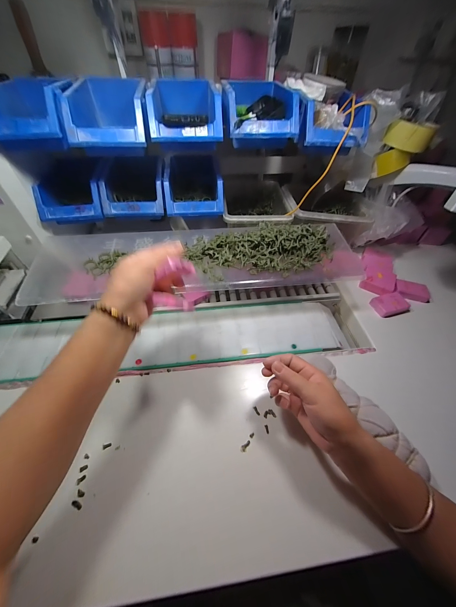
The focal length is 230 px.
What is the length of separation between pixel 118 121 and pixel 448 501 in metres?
0.822

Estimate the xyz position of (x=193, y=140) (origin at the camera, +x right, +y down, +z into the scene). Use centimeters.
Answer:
(-6.0, -27.9, 39.1)

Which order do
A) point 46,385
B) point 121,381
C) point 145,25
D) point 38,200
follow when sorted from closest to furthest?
point 46,385, point 121,381, point 38,200, point 145,25

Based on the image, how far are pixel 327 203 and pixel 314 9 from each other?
1.640 ft

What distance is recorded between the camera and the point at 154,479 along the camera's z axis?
312mm

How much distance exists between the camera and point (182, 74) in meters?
0.576

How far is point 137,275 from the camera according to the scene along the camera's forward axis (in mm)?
263

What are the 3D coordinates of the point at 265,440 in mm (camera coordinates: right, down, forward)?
(56, 204, 340)

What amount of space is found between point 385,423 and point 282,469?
0.154 m

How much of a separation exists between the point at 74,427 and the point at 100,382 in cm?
4.4

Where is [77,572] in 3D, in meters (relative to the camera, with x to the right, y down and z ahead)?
(-0.164, 0.294, 0.250)

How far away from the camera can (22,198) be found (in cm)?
43.1

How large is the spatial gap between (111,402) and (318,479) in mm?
325

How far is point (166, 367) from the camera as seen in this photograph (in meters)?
0.399

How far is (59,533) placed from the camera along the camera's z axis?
269 millimetres

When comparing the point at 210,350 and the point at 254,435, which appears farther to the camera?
the point at 210,350

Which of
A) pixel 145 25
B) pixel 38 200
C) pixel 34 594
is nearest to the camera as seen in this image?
pixel 34 594

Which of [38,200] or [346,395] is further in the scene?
[38,200]

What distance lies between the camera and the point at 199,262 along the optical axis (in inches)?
16.63

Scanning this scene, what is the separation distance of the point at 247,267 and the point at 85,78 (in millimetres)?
463

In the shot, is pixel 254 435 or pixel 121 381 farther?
pixel 121 381

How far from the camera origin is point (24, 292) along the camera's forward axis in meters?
0.384

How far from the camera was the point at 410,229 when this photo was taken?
0.590m
